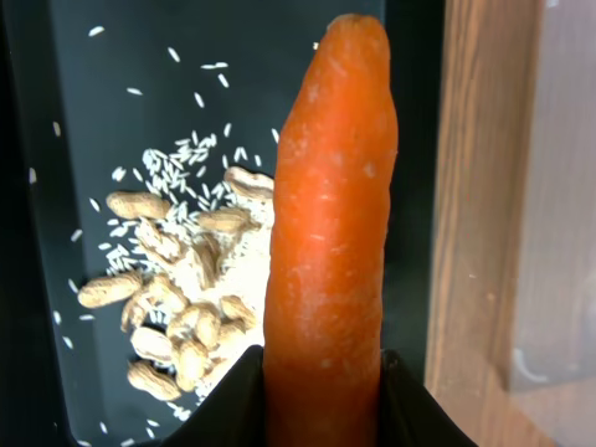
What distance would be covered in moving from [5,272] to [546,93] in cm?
29.1

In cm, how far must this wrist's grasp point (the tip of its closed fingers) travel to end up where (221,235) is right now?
11.4

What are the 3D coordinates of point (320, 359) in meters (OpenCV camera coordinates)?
(0.004, 0.025, 0.074)

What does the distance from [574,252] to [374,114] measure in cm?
25.9

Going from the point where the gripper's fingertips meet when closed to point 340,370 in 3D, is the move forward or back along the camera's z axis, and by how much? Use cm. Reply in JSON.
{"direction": "back", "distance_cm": 2.1}

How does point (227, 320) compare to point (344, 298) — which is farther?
point (227, 320)

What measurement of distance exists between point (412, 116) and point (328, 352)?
0.568ft

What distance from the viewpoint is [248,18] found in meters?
0.186

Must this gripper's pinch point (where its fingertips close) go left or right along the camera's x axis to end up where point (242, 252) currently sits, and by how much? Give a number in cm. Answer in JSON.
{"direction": "left", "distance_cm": 3.2}

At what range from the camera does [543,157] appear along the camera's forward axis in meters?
0.241

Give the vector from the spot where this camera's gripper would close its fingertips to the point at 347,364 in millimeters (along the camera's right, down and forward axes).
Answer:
(4, -8, -21)

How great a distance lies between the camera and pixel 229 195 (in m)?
0.197

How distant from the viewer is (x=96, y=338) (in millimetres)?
198

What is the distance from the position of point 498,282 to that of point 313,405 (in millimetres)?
218

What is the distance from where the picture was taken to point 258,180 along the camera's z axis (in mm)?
199

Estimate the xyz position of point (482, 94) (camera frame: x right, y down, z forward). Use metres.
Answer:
(0.105, -0.073, 0.224)

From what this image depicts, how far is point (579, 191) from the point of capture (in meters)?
0.253

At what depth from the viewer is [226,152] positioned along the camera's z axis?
195mm

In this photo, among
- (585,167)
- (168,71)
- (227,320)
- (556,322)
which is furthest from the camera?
(556,322)

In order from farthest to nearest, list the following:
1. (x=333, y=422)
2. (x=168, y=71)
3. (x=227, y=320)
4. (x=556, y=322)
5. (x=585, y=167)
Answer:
1. (x=556, y=322)
2. (x=585, y=167)
3. (x=227, y=320)
4. (x=168, y=71)
5. (x=333, y=422)

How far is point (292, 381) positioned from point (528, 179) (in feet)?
0.746

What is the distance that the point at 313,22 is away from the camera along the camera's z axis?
0.193 m

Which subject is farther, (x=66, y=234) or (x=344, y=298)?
(x=66, y=234)

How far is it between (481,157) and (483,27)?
0.071m

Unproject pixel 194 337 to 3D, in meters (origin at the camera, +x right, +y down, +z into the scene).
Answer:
(-0.051, 0.056, 0.203)

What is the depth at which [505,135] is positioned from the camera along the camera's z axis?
0.232 metres
